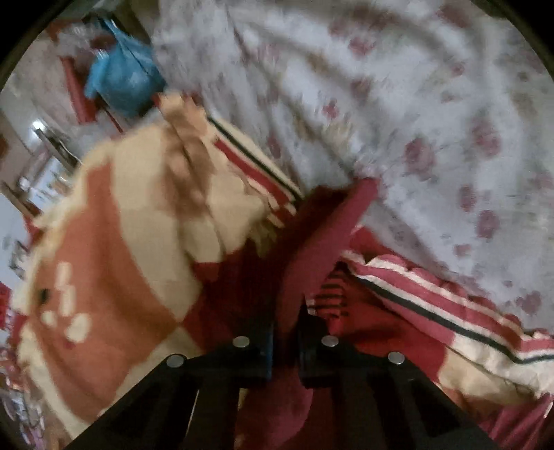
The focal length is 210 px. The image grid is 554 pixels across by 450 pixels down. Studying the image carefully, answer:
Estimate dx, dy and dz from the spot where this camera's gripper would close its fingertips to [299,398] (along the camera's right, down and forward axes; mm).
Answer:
(10, 45, -37)

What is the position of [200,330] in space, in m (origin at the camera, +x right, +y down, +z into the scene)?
(-0.061, 0.066, 0.149)

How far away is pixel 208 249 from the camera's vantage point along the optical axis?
0.162 metres

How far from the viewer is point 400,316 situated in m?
0.135

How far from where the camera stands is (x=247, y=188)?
0.181 m

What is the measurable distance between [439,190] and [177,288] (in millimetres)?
211

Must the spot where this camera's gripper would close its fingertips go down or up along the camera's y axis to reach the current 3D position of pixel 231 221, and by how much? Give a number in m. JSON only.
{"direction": "up", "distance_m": 0.056}

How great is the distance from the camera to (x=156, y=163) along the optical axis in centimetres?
17.5

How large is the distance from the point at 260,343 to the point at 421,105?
170 mm

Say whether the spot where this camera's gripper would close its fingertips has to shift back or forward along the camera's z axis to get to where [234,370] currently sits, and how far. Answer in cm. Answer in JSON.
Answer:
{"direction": "back", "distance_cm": 6.3}

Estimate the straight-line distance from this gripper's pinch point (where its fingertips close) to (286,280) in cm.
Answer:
3.2

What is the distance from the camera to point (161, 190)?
16.3 centimetres

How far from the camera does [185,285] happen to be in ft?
0.513

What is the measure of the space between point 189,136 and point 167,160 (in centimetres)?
3.3

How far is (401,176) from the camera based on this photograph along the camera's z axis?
129 millimetres

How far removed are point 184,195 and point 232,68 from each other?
15.3 cm

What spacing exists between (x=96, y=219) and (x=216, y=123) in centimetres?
16.3

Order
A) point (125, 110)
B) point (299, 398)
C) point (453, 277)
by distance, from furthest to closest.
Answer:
1. point (125, 110)
2. point (453, 277)
3. point (299, 398)

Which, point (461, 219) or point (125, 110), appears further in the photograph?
point (125, 110)

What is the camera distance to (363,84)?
0.371ft

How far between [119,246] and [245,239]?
0.380 feet

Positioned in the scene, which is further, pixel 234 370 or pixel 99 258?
pixel 99 258

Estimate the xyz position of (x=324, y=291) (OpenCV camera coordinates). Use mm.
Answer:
(34, 33, 151)

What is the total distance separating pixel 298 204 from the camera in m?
0.176

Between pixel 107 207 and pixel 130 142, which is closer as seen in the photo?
pixel 107 207

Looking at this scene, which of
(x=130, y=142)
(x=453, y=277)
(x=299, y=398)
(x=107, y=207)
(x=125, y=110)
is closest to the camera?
(x=299, y=398)

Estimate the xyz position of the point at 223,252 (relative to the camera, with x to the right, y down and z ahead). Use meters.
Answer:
(-0.044, 0.005, 0.165)
